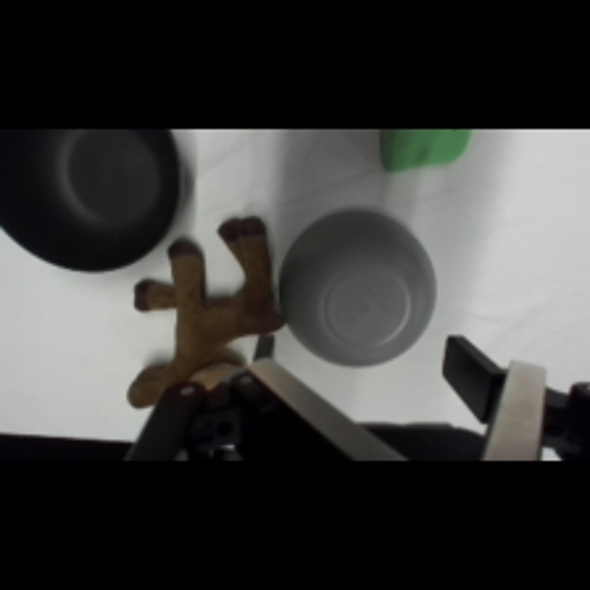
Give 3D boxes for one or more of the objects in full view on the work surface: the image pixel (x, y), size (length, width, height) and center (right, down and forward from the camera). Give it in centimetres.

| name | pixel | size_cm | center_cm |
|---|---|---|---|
| gray bowl | [356, 288] | [15.4, 15.0, 6.2] | [6.3, -0.7, 33.4] |
| brown stuffed animal | [204, 327] | [19.4, 14.6, 5.2] | [-10.3, 1.8, 34.2] |

